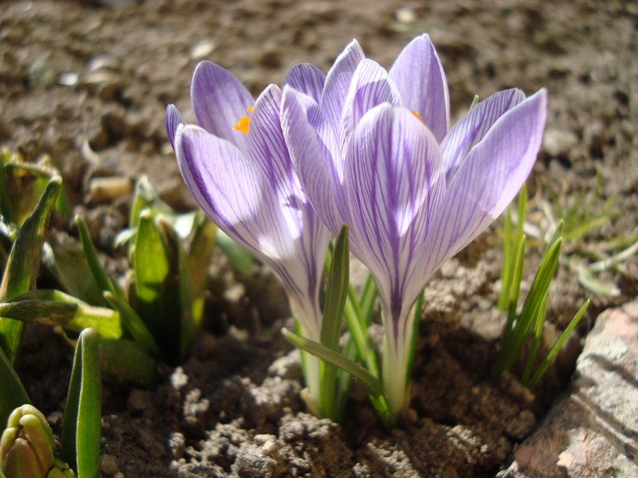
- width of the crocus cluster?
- 7.5 cm
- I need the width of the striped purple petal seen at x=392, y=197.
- 1.8 cm
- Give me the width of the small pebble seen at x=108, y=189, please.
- 0.8 cm
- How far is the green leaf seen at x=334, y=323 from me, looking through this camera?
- 19.7 cm
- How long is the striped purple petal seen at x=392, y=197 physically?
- 4.1 cm
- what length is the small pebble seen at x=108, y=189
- 1.5 cm
